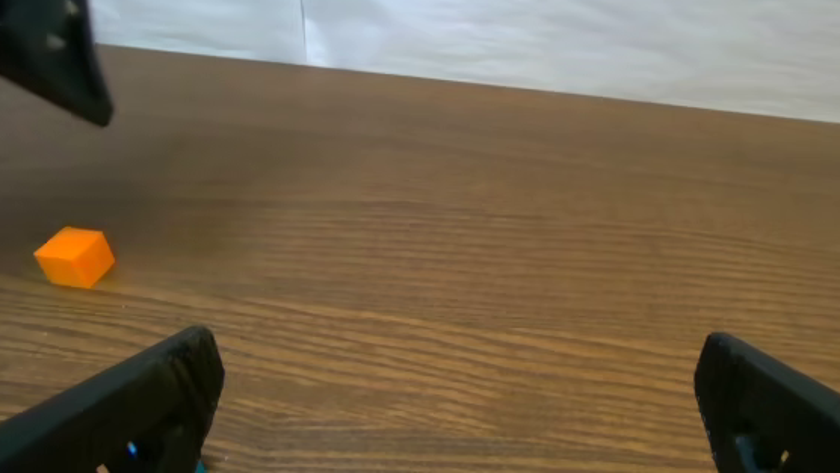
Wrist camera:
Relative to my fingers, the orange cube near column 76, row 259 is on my left.
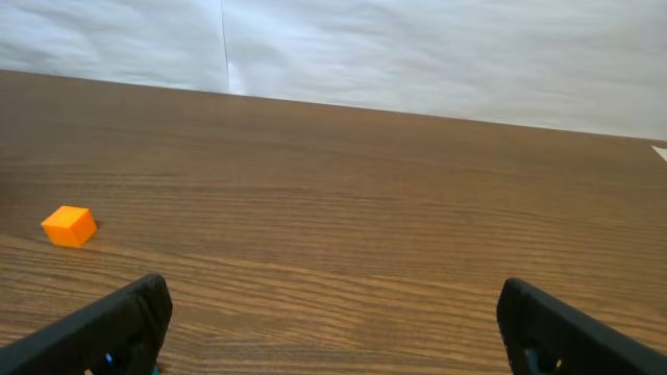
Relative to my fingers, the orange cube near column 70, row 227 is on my left.
